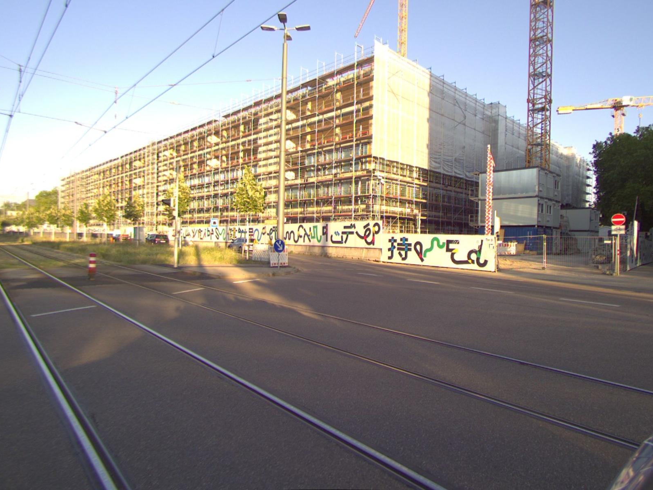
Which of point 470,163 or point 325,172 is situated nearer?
point 325,172

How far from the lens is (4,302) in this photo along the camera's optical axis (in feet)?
28.0

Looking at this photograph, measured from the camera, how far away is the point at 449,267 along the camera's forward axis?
2510 cm

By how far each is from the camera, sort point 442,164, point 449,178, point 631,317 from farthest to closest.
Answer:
point 449,178 > point 442,164 > point 631,317

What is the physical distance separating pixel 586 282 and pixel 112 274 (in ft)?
63.6

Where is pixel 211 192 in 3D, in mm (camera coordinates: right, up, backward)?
(-19016, 8382, -67202)

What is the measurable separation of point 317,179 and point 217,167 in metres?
25.4

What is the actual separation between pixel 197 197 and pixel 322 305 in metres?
71.2

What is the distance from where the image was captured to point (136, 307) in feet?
26.9

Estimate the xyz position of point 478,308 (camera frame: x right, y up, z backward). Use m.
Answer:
(3.38, -1.35, -9.00)

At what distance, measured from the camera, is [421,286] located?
43.0 ft

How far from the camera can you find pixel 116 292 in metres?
10.1

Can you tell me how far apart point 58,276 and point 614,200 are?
88856 millimetres

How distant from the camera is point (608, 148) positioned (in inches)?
2812

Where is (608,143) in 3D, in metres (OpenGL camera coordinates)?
(50.50, 17.48, -71.67)

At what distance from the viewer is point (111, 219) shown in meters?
48.0

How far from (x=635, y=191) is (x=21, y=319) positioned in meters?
81.4

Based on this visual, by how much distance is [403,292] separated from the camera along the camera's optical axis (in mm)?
11381

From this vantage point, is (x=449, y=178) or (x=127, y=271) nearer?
(x=127, y=271)

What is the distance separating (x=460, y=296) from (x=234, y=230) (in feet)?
144

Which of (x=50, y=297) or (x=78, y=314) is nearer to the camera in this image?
(x=78, y=314)

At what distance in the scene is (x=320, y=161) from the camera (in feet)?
157

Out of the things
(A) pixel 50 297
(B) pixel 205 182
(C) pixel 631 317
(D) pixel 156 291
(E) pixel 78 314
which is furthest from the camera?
(B) pixel 205 182
